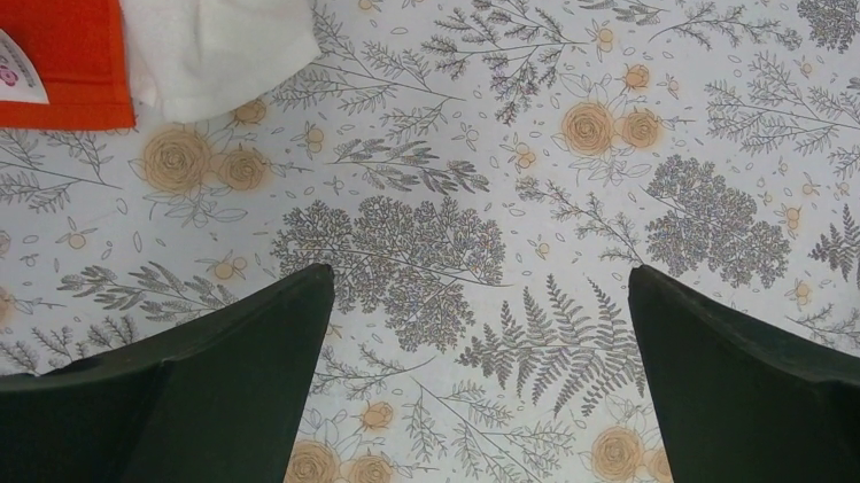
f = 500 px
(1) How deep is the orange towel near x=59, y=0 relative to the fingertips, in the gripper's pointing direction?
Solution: 19.6 centimeters.
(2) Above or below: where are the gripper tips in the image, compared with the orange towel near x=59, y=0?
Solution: Below.
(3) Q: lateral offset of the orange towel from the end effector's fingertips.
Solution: 24.8 centimeters left.
